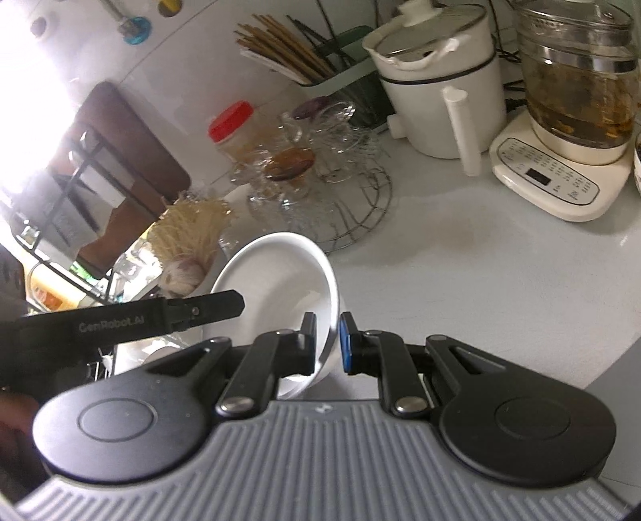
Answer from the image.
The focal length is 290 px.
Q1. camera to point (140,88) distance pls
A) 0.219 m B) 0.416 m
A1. B

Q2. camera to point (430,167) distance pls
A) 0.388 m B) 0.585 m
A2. A

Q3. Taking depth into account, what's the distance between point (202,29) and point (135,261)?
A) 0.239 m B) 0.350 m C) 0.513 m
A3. C

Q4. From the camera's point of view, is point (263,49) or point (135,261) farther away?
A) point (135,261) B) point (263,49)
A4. A

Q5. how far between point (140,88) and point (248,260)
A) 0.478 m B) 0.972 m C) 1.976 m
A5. A

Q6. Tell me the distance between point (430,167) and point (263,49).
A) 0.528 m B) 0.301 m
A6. B

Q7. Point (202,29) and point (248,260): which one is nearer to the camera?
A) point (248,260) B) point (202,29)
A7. A

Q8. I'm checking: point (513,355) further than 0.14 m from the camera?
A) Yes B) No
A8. A

